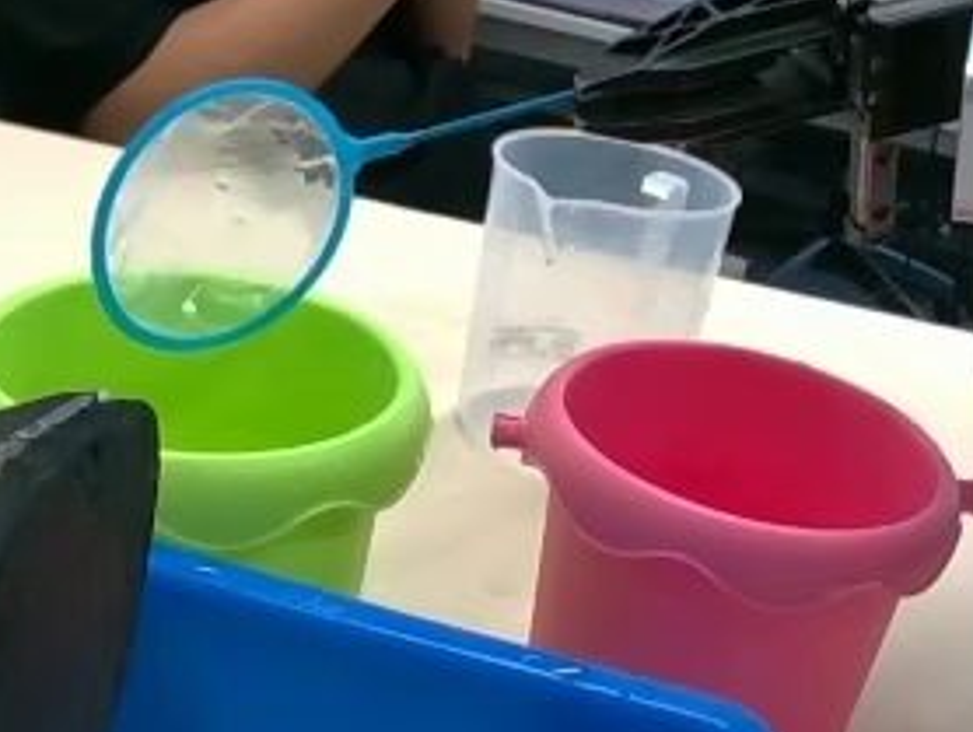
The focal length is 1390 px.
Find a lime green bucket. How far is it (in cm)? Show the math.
Pixel: (250, 471)
Opposite edges: (8, 302), (397, 496)
Size in pixels = sqrt((397 - 8)^2 + (496 - 302)^2) = 435 px
True size: about 10.8 cm
Depth = focal length * true size / size in pixels = 1390 * 10.8 / 435 = 34.5 cm
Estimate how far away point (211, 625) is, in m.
0.31
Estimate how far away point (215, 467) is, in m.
0.32
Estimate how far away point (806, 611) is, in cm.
33.5
